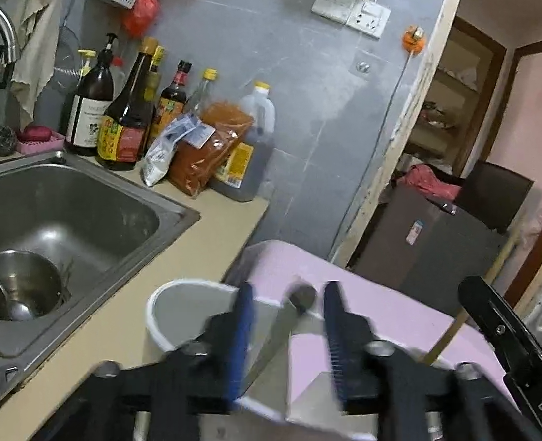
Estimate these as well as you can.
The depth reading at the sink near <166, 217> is 46 centimeters.
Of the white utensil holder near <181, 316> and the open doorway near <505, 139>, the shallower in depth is the white utensil holder.
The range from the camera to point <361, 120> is 64 centimeters.
